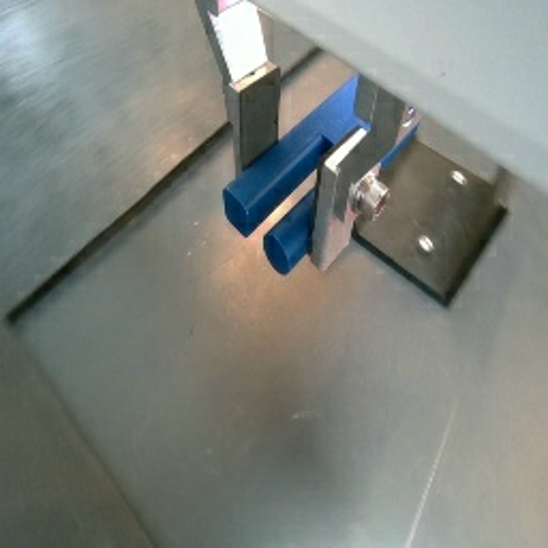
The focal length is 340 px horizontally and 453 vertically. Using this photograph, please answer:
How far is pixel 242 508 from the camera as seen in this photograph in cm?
17.9

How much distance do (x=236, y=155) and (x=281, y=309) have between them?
11.0 centimetres

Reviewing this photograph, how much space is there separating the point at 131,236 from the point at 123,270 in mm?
26

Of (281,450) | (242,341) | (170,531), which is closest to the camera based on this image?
(170,531)

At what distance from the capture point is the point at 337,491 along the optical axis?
0.18 m

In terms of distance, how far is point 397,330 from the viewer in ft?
0.76

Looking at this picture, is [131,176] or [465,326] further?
[131,176]

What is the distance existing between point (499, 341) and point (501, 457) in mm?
63

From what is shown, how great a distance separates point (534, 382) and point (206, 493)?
215mm

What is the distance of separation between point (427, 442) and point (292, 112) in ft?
0.85

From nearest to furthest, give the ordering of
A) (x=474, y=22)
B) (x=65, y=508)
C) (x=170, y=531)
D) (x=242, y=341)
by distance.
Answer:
(x=474, y=22), (x=65, y=508), (x=170, y=531), (x=242, y=341)

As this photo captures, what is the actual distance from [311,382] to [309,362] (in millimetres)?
10

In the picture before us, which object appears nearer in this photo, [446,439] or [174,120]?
[446,439]

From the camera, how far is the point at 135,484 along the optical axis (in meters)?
0.18

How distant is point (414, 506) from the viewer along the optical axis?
182mm

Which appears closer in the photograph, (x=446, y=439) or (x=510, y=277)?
(x=446, y=439)

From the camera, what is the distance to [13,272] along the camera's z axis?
21.8 cm

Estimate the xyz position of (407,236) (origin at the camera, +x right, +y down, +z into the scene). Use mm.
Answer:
(110, -23, 264)

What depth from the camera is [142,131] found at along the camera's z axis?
0.27m

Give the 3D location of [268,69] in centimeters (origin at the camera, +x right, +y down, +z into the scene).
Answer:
(0.0, -6.3, 13.6)

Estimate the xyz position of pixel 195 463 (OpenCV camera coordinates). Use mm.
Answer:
(-40, 79, 188)

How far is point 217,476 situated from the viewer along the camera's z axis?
18.6 cm

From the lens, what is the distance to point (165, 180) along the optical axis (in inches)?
11.18
